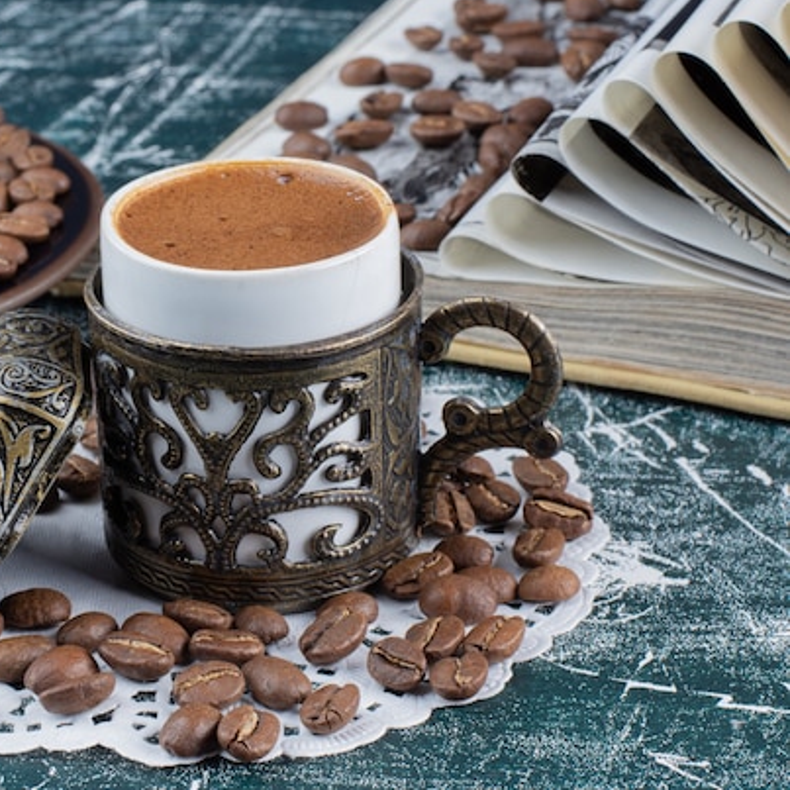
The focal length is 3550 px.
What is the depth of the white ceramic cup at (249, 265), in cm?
65.5
